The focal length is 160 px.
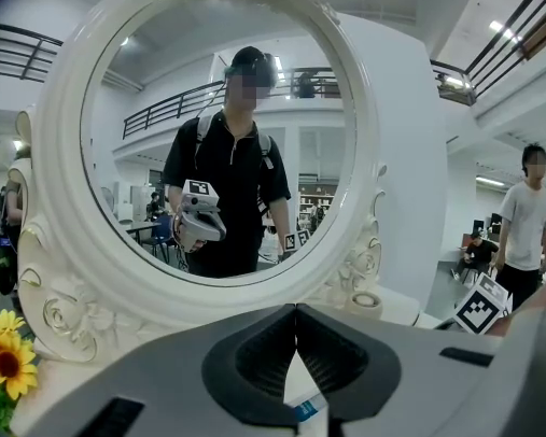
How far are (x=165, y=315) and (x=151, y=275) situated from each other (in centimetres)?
4.7

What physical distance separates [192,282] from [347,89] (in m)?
0.472

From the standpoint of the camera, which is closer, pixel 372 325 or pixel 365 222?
pixel 372 325

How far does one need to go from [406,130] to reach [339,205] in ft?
1.845

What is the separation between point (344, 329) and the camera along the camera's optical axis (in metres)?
0.067

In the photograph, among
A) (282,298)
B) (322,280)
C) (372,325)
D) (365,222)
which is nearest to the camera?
(372,325)

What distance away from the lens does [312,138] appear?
2.581 m

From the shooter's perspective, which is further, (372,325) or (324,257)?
(324,257)

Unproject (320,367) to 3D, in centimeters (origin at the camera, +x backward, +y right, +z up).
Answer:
(-7.3, 2.6, -9.0)

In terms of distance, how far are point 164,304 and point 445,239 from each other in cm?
450.2

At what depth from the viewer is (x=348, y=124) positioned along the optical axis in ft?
1.030

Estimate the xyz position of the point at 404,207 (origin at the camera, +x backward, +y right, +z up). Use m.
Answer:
(-0.528, 0.522, 0.052)

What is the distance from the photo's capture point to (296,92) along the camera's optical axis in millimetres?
2446

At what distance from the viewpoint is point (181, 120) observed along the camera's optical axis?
118.29 inches

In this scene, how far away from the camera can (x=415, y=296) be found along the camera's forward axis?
0.522m

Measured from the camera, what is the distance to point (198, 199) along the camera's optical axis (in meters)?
0.330

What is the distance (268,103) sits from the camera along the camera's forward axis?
8.609 feet
